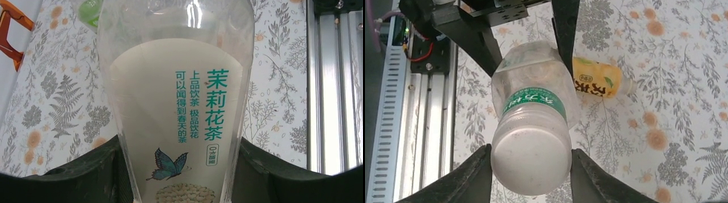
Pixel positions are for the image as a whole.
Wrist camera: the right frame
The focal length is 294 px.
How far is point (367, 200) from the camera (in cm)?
46.6
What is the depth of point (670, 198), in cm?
52.5
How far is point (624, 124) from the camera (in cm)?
56.4
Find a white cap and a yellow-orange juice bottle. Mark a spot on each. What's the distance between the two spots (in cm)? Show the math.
White cap: at (530, 154), depth ≈ 13.6 cm
Yellow-orange juice bottle: at (597, 81), depth ≈ 52.6 cm
Difference in the image plane ≈ 13.9 cm
Depth difference = 52.6 − 13.6 = 39.0 cm
Straight-line distance = √(difference in the image plane² + depth difference²) = √(13.9² + 39.0²) = 41.4 cm
